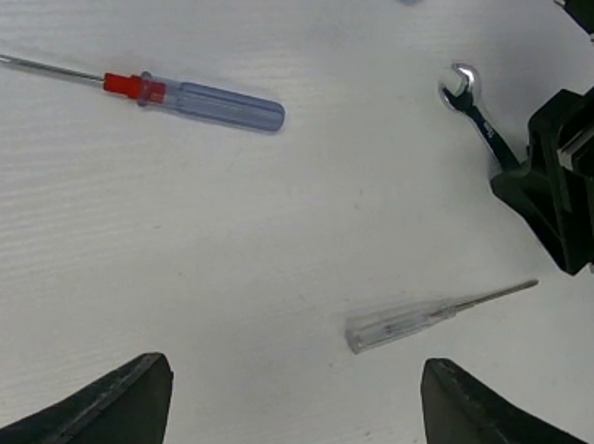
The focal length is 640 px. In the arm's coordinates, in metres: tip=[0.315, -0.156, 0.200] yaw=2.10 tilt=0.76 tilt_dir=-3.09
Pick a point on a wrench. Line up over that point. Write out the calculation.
Wrench: pixel (461, 101)
Where the gripper would land: (160, 254)
Error right in the image ≈ 0.165 m
Error up in the image ≈ 0.078 m
Image right, in the arm's axes = (cos(yaw), sin(yaw)) = (cos(2.10), sin(2.10)) = (-0.505, 0.863)
Image up, in the arm's axes = (-sin(yaw), cos(yaw)) = (-0.863, -0.505)
Move = error right · image right + error up · image up = 0.165 · (-0.505, 0.863) + 0.078 · (-0.863, -0.505) = (-0.151, 0.103) m
New position = tip + move = (0.315, -0.156) + (-0.151, 0.103) = (0.164, -0.053) m
Length of the move = √((-0.151)² + 0.103²) = 0.183 m
Lined up already (within 0.02 m)? 0.183 ≥ 0.02, so no
